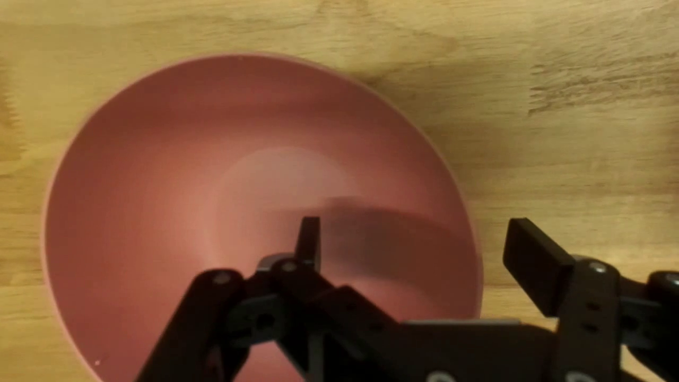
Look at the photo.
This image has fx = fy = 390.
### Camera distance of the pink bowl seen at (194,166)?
roughly 0.200 m

